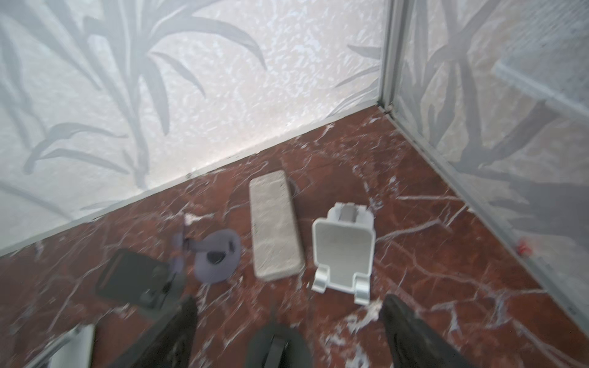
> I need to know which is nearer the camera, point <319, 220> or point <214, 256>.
Point <319, 220>.
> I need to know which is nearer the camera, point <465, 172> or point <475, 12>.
Point <475, 12>.
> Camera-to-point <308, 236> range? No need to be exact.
32 cm.
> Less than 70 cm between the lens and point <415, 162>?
Yes.
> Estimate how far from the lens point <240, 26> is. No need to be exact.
33 cm.
